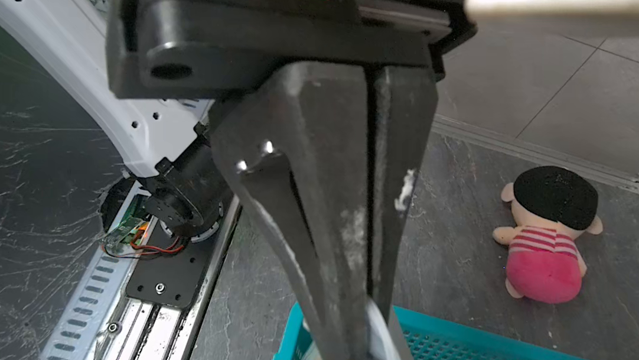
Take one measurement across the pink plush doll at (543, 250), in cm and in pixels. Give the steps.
Real size ≈ 17.3 cm
Edge pixels: (533, 298), (561, 168)
Size in pixels = sqrt((561 - 533)^2 + (298 - 168)^2) = 133 px
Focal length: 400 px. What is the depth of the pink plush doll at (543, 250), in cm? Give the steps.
Distance = focal length * real size / size in pixels = 400 * 17.3 / 133 = 52.0 cm
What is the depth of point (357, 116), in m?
0.103
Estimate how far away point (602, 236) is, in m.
0.631
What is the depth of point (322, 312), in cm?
11.1
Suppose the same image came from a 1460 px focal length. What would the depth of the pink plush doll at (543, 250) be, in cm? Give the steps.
Distance = focal length * real size / size in pixels = 1460 * 17.3 / 133 = 189.9 cm
